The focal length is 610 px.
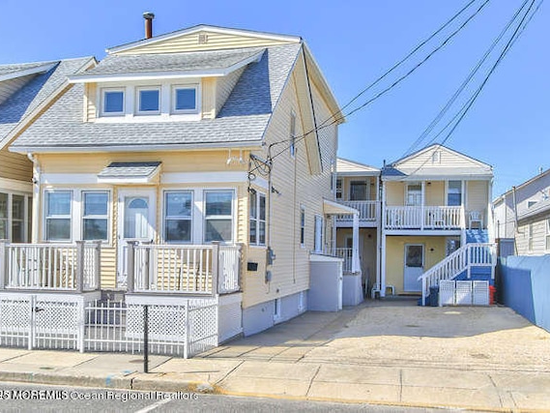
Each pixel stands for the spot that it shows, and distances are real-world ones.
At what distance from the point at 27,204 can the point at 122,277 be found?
4.39m

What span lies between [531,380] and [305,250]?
458 inches

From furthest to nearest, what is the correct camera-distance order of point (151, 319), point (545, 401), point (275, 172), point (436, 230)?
point (436, 230), point (275, 172), point (151, 319), point (545, 401)

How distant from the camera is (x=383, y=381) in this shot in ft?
31.3

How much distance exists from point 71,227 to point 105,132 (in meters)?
2.44

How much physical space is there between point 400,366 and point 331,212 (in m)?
13.9

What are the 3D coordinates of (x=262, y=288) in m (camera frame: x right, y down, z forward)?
(-0.31, 2.03, 15.21)

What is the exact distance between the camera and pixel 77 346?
38.9 feet

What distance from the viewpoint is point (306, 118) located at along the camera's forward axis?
19648 millimetres

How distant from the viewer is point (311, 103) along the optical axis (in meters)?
19.2

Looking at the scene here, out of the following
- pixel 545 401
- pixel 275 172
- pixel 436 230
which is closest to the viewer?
pixel 545 401

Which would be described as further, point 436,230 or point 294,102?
point 436,230

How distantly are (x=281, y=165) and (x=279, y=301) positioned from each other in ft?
12.7

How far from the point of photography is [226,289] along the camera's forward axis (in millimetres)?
12994

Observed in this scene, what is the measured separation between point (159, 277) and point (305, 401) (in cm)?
596

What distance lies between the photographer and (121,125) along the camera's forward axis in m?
15.1

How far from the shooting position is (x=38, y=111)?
54.6ft

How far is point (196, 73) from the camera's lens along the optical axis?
1449 cm

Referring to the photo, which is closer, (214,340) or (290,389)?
(290,389)

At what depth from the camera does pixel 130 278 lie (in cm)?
1270

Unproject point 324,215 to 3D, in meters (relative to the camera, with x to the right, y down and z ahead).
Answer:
(1.98, 0.35, 24.62)

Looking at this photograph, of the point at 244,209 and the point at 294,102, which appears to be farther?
the point at 294,102

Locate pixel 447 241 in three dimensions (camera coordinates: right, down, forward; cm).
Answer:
(786, 159, 2801)
